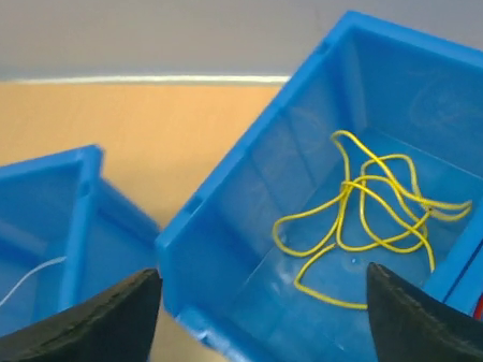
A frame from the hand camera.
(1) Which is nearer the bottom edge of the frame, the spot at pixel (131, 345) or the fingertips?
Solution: the spot at pixel (131, 345)
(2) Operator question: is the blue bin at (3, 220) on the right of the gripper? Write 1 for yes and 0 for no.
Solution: 0
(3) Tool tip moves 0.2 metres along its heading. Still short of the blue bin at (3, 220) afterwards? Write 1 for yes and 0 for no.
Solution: 0
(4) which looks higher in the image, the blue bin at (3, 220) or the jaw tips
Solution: the blue bin at (3, 220)
